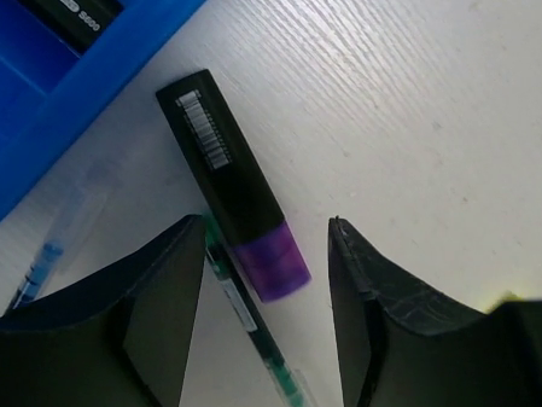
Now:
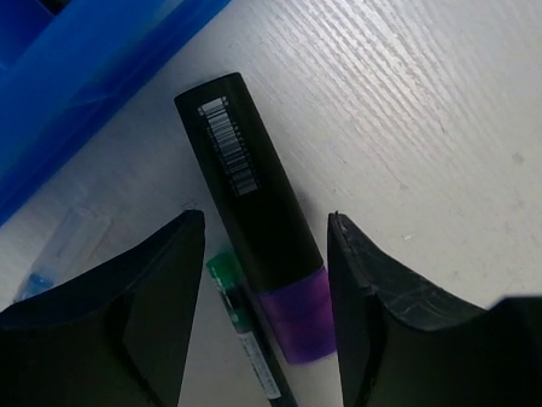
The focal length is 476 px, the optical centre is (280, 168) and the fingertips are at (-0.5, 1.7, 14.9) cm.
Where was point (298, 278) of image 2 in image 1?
[266, 232]
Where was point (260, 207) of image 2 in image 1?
[231, 178]
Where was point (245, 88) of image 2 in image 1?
[214, 82]
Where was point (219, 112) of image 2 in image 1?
[193, 103]
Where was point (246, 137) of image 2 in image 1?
[217, 121]
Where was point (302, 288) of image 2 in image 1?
[269, 240]
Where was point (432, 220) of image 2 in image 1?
[371, 179]
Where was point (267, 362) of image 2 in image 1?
[245, 302]
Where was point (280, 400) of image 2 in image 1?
[257, 332]
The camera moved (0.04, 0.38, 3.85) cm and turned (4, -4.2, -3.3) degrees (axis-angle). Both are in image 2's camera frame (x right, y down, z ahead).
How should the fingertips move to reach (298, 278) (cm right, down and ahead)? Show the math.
In image 1: (266, 232)
Lens distortion: small
With the camera's turn undone = (266, 232) rotated by (-4, 4.2, 3.3) degrees = (296, 266)
Parallax in y = 266 - 278 = -12 px
Pixels from centre = 266 - 168 = 98 px
Depth = (focal length * move down - pixels from centre * move ahead) / parallax = (476 * 0.38 - 98 * 3.85) / (-12) = (180.88 - 377.3) / (-12) = -196.42 / (-12) = 16.4 cm
Right of the camera = (x - centre x) * depth / focal length = (298 - 280) * 16.4 / 476 = 0.6 cm
Down from the camera = (y - centre y) * depth / focal length = (278 - 168) * 16.4 / 476 = 3.8 cm
From the fingertips = (right, down, depth) - fingertips = (0.6, 3.8, 16.4) - (-0.5, 1.7, 14.9) = (1.1, 2.1, 1.5) cm
Between the fingers? no
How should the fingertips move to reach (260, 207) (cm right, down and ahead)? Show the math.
In image 1: (231, 178)
Lens distortion: small
With the camera's turn undone = (231, 178) rotated by (-4, 4.2, 3.3) degrees = (264, 209)
Parallax in x = 264 - 260 = 4 px, too small to triangulate
Depth: about 15.9 cm
Right of the camera = (x - centre x) * depth / focal length = (260 - 280) * 15.9 / 476 = -0.7 cm
Down from the camera = (y - centre y) * depth / focal length = (207 - 168) * 15.9 / 476 = 1.3 cm
From the fingertips = (right, down, depth) - fingertips = (-0.7, 1.3, 15.9) - (-0.5, 1.7, 14.9) = (-0.2, -0.4, 1.0) cm
Between the fingers? maybe
